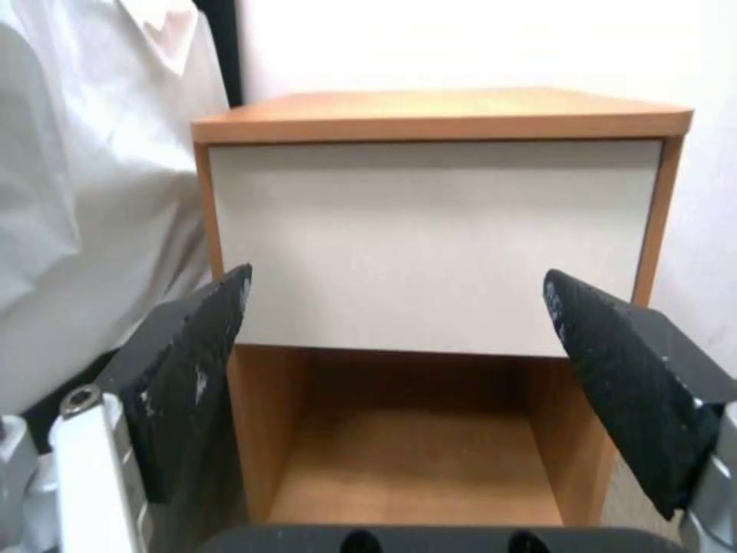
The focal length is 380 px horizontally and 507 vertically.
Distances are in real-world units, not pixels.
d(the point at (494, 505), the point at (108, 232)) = 0.482 m
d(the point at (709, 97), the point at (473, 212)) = 0.500 m
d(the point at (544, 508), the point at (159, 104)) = 0.568 m
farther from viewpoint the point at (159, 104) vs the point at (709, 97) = the point at (709, 97)
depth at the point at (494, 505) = 0.480 m
